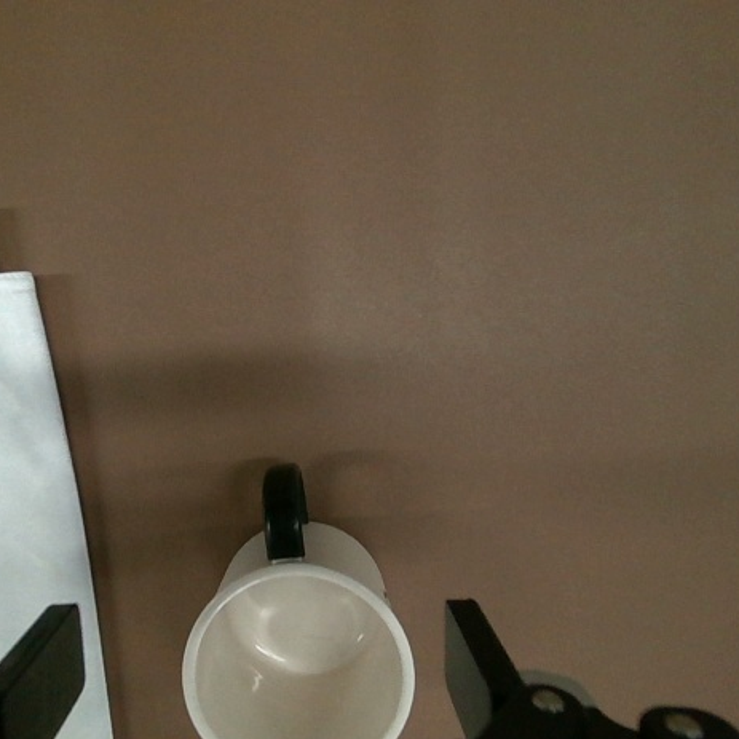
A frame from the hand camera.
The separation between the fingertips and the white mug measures 19.2 cm.
